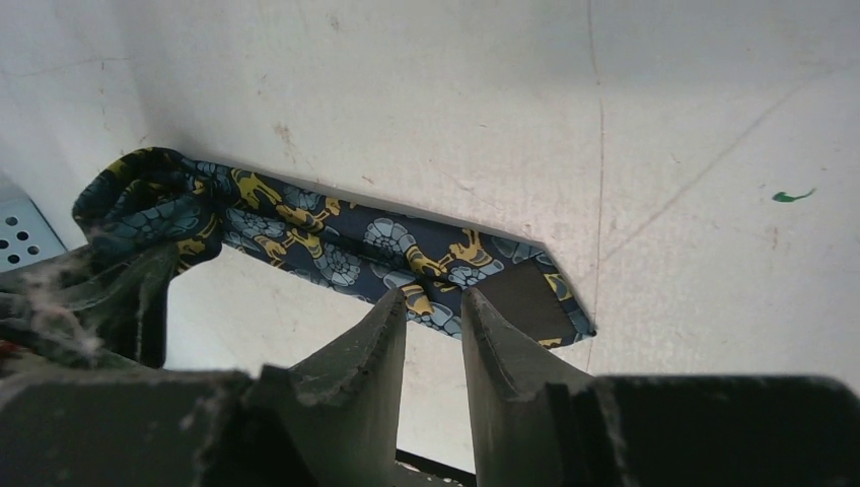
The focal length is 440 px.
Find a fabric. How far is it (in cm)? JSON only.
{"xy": [165, 197], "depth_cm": 26.9}
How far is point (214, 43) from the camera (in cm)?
23.2
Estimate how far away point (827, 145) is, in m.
0.154
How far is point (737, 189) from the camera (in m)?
0.171
